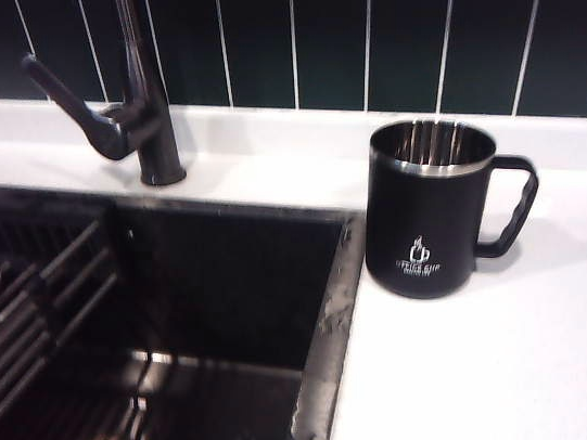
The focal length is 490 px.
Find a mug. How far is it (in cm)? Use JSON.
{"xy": [432, 167], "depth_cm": 30.9}
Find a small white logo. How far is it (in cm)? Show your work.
Location: (415, 266)
Edge pixels: (402, 269), (430, 252)
Size in pixels = sqrt((430 - 402)^2 + (269 - 252)^2) = 33 px
Real size: about 2.4 cm
Distance from the camera = focal length * real size / size in pixels = 490 * 2.4 / 33 = 35.6 cm
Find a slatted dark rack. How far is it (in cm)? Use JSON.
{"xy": [59, 270], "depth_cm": 44.3}
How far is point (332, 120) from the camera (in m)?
0.55
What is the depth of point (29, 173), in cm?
56.9
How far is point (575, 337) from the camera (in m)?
0.34
